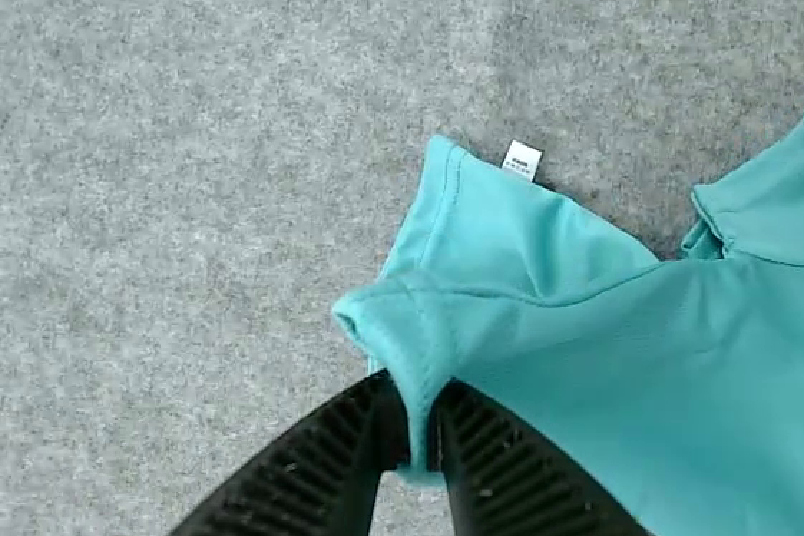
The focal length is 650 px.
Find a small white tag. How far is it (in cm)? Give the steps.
Pixel: (523, 159)
Endpoints: (506, 153), (537, 167)
Size in pixels = √((537 - 506)² + (167 - 153)²) = 34 px
Real size ≈ 1.6 cm
Depth = focal length × real size / size in pixels = 650 × 1.6 / 34 = 30.6 cm
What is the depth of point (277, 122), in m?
0.341
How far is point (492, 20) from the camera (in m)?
0.310
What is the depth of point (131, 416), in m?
0.353
